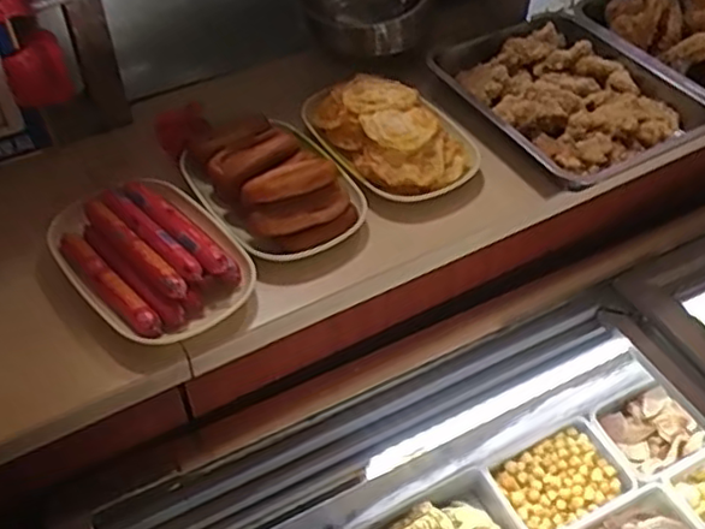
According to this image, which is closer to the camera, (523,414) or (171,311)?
(171,311)

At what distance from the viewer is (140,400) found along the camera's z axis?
666 mm

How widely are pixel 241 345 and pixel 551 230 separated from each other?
383mm

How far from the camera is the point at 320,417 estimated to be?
74.8cm

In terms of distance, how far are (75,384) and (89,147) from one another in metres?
0.341

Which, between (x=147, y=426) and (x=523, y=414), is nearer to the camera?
(x=147, y=426)

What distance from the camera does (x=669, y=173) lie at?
90.2 centimetres

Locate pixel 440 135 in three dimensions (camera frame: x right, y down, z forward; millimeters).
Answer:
(94, -137, 799)

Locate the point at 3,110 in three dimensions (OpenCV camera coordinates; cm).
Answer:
(-38.3, -16.9, 82.7)

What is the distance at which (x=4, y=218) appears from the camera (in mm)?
825

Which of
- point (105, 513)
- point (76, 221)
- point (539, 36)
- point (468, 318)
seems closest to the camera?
point (105, 513)

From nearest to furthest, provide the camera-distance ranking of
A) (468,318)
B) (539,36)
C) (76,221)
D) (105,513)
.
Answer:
(105,513)
(76,221)
(468,318)
(539,36)

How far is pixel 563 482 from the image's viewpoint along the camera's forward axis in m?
0.930

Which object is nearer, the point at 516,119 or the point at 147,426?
the point at 147,426

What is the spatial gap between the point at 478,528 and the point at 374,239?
36.5 cm

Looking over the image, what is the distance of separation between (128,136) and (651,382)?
75.3 cm

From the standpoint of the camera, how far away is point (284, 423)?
29.24 inches

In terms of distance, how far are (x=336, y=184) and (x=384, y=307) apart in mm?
134

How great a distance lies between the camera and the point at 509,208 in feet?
2.588

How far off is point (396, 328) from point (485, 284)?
0.122 metres

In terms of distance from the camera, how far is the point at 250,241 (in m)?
0.742

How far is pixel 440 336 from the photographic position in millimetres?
816

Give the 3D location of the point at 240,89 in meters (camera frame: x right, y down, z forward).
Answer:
(-0.144, -0.224, 0.966)
